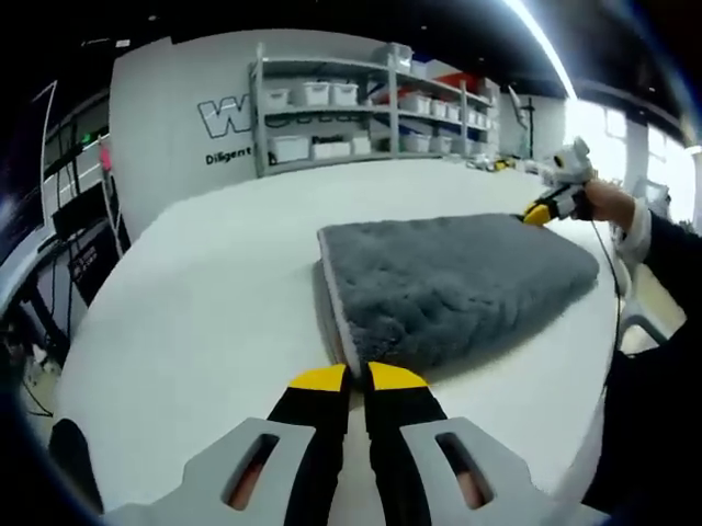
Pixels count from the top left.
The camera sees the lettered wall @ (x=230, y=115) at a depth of 1962 mm.
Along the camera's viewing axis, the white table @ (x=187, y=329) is 166 mm out.
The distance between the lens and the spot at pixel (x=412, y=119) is 3202 mm.
